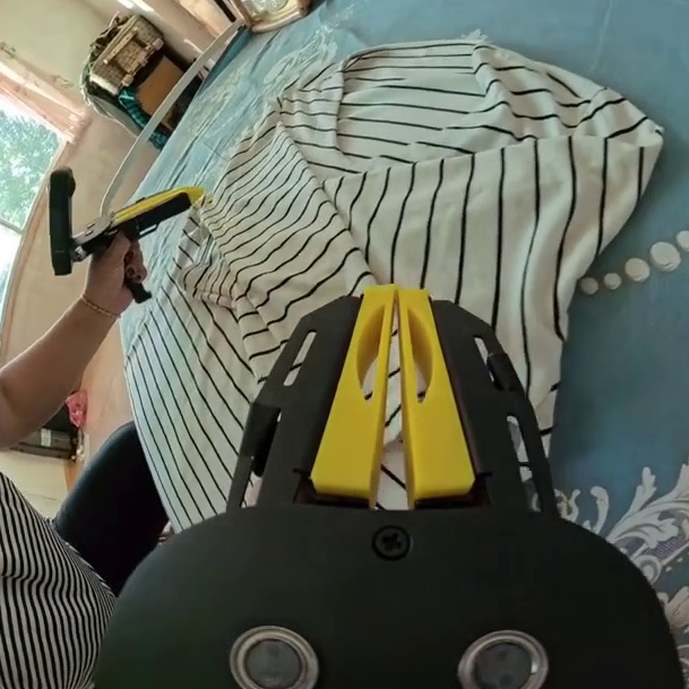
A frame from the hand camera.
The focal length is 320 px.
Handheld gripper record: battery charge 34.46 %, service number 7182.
Could you estimate how far the shirt seen at (x=446, y=177) is from the camera?

Roughly 0.216 m

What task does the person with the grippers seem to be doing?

folding a garment

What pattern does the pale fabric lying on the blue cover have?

It has thin black stripes on a white background.

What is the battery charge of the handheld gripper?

The handheld gripper's battery charge is 34.46 %.

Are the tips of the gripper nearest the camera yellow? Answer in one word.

Yes

how far is the point at (x=573, y=148) from the shirt seen at (x=446, y=177) in real life

Roughly 0.100 m

